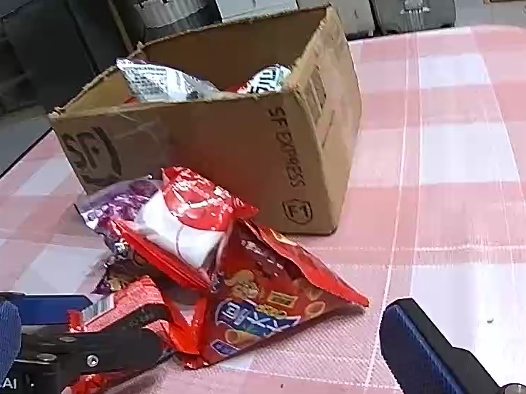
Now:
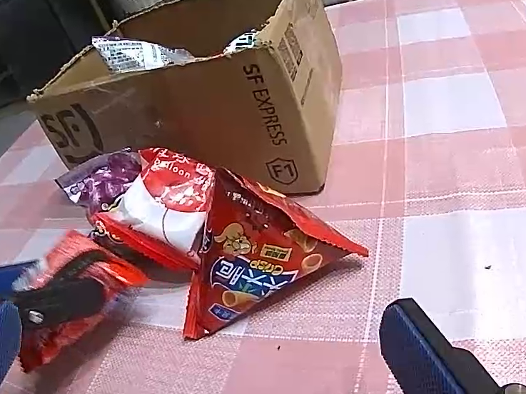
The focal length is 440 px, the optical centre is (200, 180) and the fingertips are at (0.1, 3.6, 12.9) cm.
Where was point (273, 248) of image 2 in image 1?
[280, 295]
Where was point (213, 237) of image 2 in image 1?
[223, 280]
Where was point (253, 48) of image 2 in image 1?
[280, 92]
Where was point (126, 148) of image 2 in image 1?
[147, 176]
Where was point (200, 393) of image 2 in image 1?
out of view
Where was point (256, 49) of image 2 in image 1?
[283, 93]
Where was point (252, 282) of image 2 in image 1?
[255, 323]
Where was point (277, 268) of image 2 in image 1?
[282, 312]
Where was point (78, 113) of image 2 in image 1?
[99, 136]
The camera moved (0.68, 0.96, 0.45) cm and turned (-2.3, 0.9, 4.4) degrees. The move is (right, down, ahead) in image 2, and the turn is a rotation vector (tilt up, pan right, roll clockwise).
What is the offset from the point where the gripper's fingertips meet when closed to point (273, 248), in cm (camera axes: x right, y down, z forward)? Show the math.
Same point in image 1: (280, 295)
Lens distortion: too large to triangulate
Estimated depth ≈ 19.2 cm
Right of the camera = (x - centre x) · depth / focal length = (273 - 200) · 19.2 / 440 = 3.2 cm
Down from the camera = (y - centre y) · depth / focal length = (248 - 180) · 19.2 / 440 = 3.0 cm
From the fingertips = (right, down, depth) - fingertips = (3.2, 3.0, 19.2) - (0.1, 3.6, 12.9) = (3.1, -0.6, 6.3) cm
Would the fingertips close on that exact spot? no
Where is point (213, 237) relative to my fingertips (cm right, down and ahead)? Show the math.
Same point in image 1: (223, 280)
Lens distortion: too large to triangulate
Estimated depth ≈ 19.1 cm
Right of the camera = (x - centre x) · depth / focal length = (213 - 200) · 19.1 / 440 = 0.6 cm
Down from the camera = (y - centre y) · depth / focal length = (237 - 180) · 19.1 / 440 = 2.5 cm
From the fingertips = (right, down, depth) - fingertips = (0.6, 2.5, 19.1) - (0.1, 3.6, 12.9) = (0.5, -1.1, 6.2) cm
Would the fingertips close on that exact spot? no
